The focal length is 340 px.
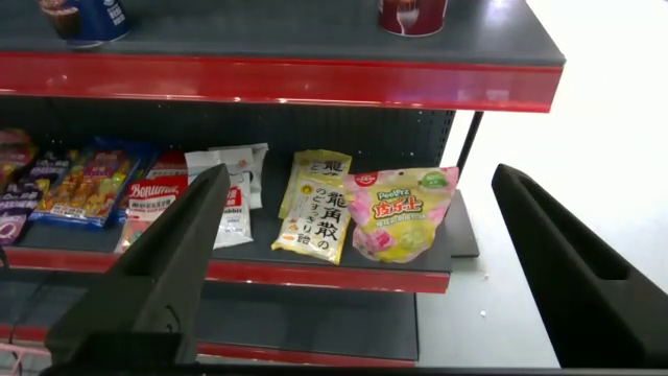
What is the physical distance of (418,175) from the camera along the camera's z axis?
0.52 meters

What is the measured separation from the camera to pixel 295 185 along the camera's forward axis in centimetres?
74.4

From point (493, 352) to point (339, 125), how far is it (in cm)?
83.2

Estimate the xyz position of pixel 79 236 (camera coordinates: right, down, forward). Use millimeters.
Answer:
(-514, 96, 697)

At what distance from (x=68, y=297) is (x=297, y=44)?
1.18m

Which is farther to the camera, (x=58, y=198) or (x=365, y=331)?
(x=365, y=331)

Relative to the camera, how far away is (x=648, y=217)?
1.37m

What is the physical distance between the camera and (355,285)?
65.5 centimetres

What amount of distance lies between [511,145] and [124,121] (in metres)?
1.55

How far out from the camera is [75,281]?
1094mm

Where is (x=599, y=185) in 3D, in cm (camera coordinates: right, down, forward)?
(115.6, -1.9, 146.3)

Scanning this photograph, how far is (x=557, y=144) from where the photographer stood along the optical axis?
1.58 m

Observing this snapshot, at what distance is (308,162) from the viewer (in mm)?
789

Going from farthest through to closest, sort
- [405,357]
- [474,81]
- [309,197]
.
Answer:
[405,357], [309,197], [474,81]

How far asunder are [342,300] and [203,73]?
85.3cm

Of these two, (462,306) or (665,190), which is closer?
(462,306)

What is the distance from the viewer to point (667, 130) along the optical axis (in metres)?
1.59

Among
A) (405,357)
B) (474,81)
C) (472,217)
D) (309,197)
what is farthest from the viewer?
(472,217)

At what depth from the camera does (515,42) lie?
31.6cm

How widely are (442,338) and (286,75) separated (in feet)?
3.29

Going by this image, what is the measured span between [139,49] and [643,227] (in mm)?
1773

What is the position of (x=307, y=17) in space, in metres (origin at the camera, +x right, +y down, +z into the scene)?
(-0.026, -0.185, 0.365)

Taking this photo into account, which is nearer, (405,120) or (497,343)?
(405,120)
